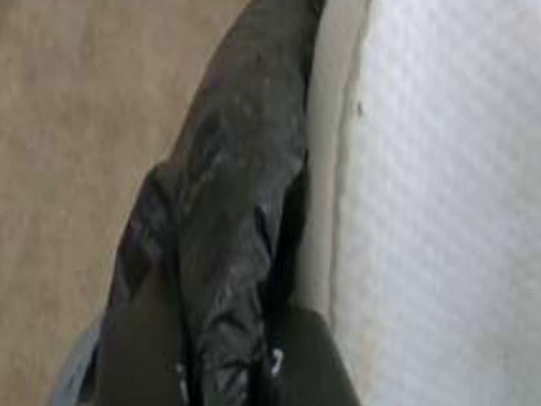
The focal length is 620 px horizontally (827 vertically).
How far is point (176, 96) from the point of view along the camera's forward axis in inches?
37.84

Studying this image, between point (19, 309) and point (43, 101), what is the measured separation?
0.839 feet

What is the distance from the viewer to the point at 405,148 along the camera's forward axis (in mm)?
129

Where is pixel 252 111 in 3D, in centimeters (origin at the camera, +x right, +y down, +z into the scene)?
(-0.4, -1.3, 12.8)

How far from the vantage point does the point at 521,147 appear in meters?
0.139

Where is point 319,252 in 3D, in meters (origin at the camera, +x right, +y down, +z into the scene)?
(0.009, 0.007, 0.126)

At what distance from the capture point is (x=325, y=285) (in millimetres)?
125

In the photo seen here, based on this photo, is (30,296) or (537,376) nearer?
(537,376)

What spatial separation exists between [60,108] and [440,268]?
0.753 meters

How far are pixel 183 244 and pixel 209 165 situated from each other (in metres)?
0.014

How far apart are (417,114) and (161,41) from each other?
0.925 m

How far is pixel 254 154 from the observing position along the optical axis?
0.121 metres

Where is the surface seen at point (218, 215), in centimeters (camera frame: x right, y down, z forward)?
(-1.0, 0.2, 11.6)

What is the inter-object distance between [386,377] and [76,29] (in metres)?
0.868

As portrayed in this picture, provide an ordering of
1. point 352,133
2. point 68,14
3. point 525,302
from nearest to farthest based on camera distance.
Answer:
point 352,133, point 525,302, point 68,14

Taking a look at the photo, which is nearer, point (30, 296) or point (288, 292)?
point (288, 292)

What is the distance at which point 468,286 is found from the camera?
143mm

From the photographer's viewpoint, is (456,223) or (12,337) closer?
(456,223)

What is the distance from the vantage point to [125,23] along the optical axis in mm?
986

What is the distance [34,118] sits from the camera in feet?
2.561

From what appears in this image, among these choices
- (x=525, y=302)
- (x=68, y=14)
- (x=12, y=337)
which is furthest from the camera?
(x=68, y=14)

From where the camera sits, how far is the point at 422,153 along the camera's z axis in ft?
0.430

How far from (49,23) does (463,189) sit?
854mm
